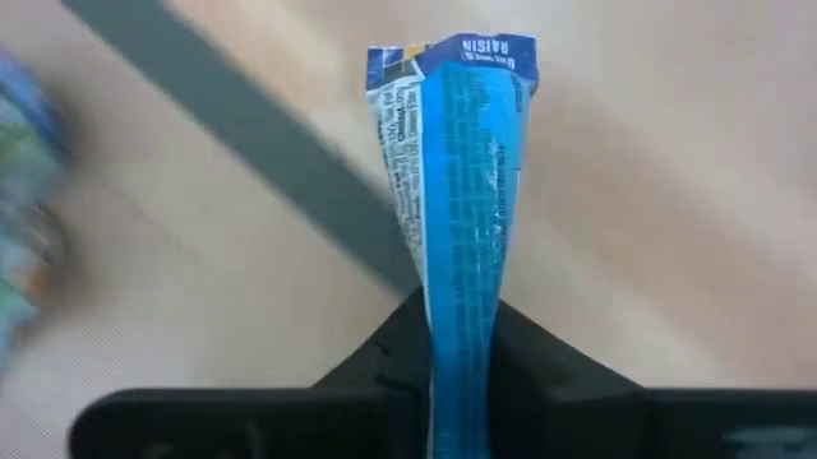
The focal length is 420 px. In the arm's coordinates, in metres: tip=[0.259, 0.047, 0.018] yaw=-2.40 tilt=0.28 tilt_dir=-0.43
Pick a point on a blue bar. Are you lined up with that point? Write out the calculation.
Blue bar: pixel (460, 334)
Going straight down, the gripper lands at: (448, 301)
Offset right in the image ≈ 0.003 m
Offset up in the image ≈ 0.002 m
Image right, in the arm's axes = (cos(yaw), sin(yaw)) = (cos(-2.40), sin(-2.40)) = (-0.737, -0.675)
Image up, in the arm's axes = (-sin(yaw), cos(yaw)) = (0.675, -0.737)
Move = offset right * image right + offset up * image up = 0.003 * (-0.737, -0.675) + 0.002 * (0.675, -0.737) = (-0.001, -0.003) m
Target = tip + move = (0.259, 0.047) + (-0.001, -0.003) = (0.258, 0.044) m
Distance to move = sqrt((-0.001)^2 + (-0.003)^2) = 0.003 m
Lined up (within 0.02 m)? 0.003 < 0.02, so yes
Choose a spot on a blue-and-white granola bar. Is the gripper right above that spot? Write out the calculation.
Blue-and-white granola bar: pixel (458, 166)
Going straight down, the gripper lands at: (448, 301)
Offset right in the image ≈ 0.002 m
Offset up in the image ≈ 0.033 m
Image right, in the arm's axes = (cos(yaw), sin(yaw)) = (cos(-2.40), sin(-2.40)) = (-0.737, -0.675)
Image up, in the arm's axes = (-sin(yaw), cos(yaw)) = (0.675, -0.737)
Move = offset right * image right + offset up * image up = 0.002 * (-0.737, -0.675) + 0.033 * (0.675, -0.737) = (0.021, -0.026) m
Target = tip + move = (0.259, 0.047) + (0.021, -0.026) = (0.280, 0.021) m
Distance to move = sqrt(0.021^2 + (-0.026)^2) = 0.033 m
Lined up (within 0.02 m)? 0.033 >= 0.02, so no
